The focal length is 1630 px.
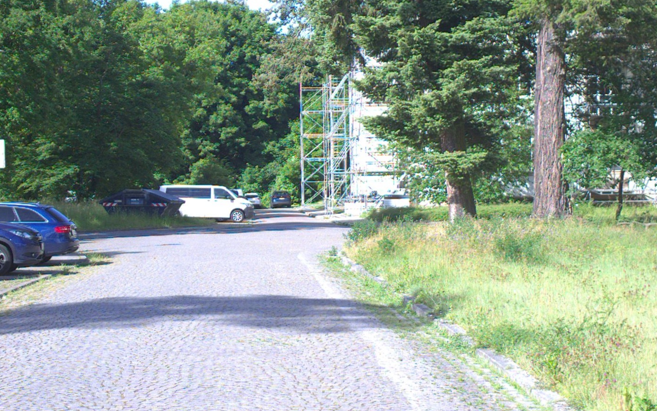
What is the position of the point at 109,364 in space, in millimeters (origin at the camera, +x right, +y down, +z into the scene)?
(-1973, 1422, 14600)

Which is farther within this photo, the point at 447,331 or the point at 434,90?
the point at 434,90

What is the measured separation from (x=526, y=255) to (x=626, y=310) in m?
9.64

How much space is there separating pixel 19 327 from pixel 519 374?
7701 mm

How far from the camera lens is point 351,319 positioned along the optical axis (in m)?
19.9

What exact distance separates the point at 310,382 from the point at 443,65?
3220 centimetres

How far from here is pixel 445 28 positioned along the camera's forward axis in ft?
140

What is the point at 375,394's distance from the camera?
12482 millimetres

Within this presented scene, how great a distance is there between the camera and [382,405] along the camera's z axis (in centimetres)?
1191

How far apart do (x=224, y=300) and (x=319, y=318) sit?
3227 millimetres

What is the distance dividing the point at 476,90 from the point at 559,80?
2.83 metres

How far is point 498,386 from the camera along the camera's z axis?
1335 centimetres

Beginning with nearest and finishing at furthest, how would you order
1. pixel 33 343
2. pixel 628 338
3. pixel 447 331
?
pixel 628 338
pixel 33 343
pixel 447 331

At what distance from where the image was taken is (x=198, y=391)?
492 inches

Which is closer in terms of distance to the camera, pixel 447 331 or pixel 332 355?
pixel 332 355

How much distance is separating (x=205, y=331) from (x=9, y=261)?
15.0 m

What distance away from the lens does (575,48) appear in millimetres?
43568

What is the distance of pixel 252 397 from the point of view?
1219cm

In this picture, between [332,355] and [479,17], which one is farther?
[479,17]

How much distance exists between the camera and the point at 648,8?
37.9 m

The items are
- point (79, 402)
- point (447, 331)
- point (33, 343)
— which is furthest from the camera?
point (447, 331)

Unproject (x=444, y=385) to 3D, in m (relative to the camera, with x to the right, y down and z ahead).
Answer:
(0.93, 1.44, 13.14)

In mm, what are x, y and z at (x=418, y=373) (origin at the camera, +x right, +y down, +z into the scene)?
(769, 1415, 13839)
